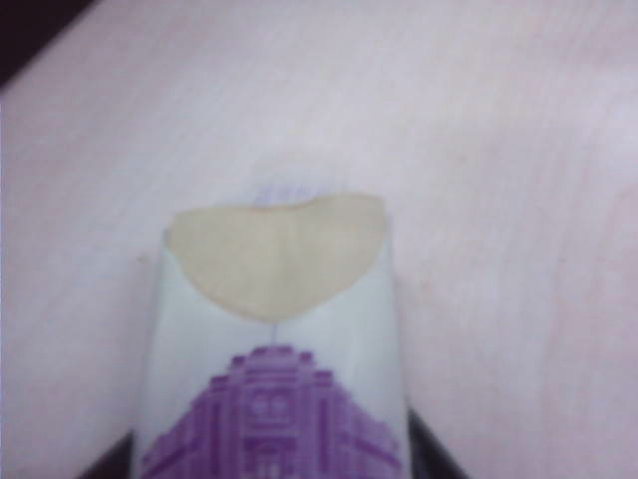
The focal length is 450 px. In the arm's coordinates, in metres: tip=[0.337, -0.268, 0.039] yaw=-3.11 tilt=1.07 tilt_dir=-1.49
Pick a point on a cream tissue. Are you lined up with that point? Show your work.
Cream tissue: pixel (274, 254)
Where the gripper would land if lowered straight down: (283, 422)
Error right in the image: about -0.001 m
Error up in the image: about 0.029 m
Image right, in the arm's axes = (cos(yaw), sin(yaw)) = (cos(-3.11), sin(-3.11)) = (-1.000, -0.032)
Image up, in the arm's axes = (-sin(yaw), cos(yaw)) = (0.032, -1.000)
Move = error right * image right + error up * image up = -0.001 * (-1.000, -0.032) + 0.029 * (0.032, -1.000) = (0.002, -0.029) m
Target = tip + move = (0.337, -0.268) + (0.002, -0.029) = (0.339, -0.297) m
Length of the move = sqrt(0.002^2 + (-0.029)^2) = 0.029 m
Lined up (within 0.02 m)? 0.029 >= 0.02, so no
